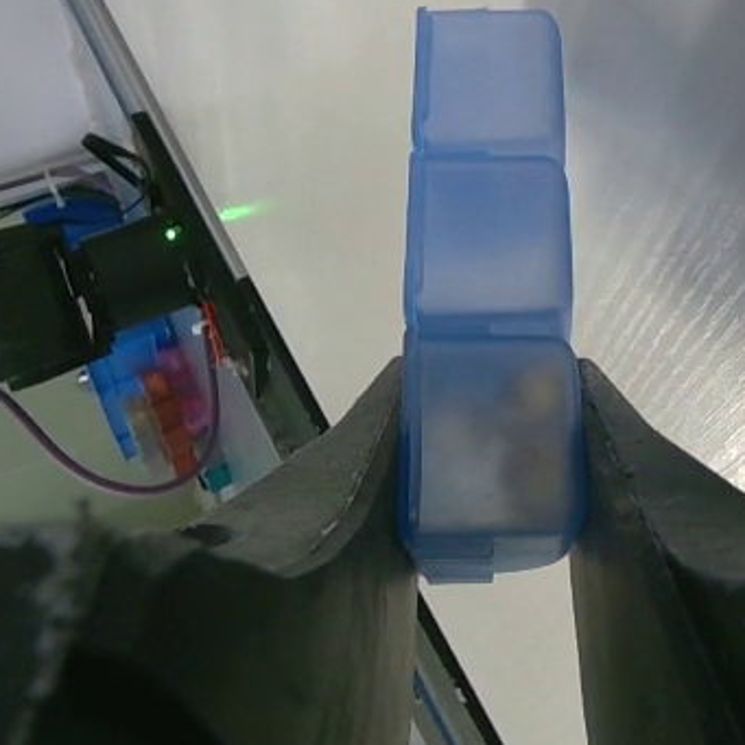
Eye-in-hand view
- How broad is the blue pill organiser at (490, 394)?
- Approx. 2.2 centimetres.
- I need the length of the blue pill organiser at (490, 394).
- Approx. 8.2 centimetres.
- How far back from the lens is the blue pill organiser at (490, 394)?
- Approx. 10.7 centimetres.
